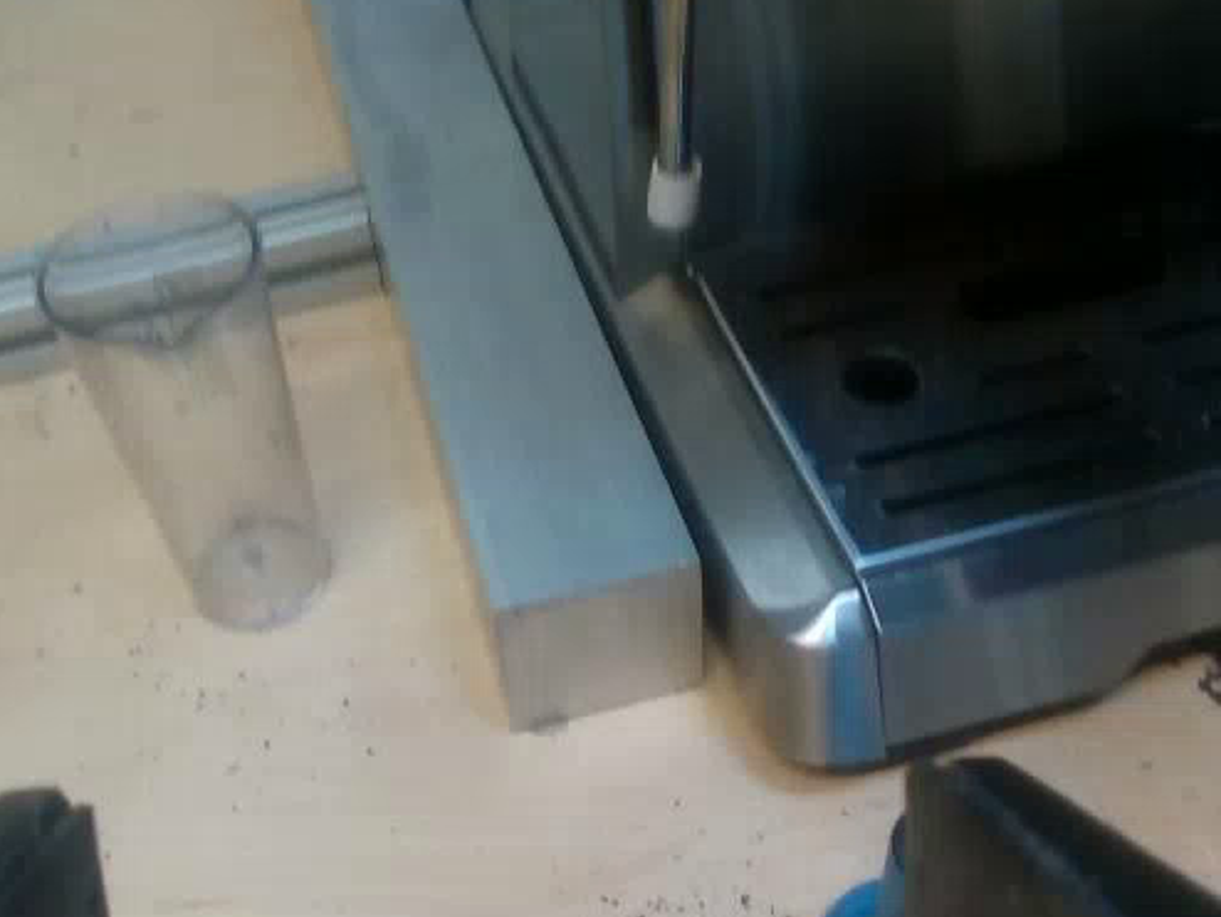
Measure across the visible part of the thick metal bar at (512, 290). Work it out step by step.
Actual size ≈ 5.0 cm
Endpoints: (405, 321), (576, 273)
Size in the image = √((576 - 405)² + (321 - 273)²) = 178 px
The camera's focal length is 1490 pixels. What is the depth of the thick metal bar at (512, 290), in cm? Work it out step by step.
Distance from the camera = focal length · actual size / size in the image = 1490 · 5.0 / 178 = 41.9 cm
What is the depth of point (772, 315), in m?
0.390
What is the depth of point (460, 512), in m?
0.375
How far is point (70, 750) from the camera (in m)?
0.402
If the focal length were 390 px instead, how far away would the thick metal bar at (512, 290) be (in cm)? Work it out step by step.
Distance from the camera = focal length · actual size / size in the image = 390 · 5.0 / 178 = 11.0 cm
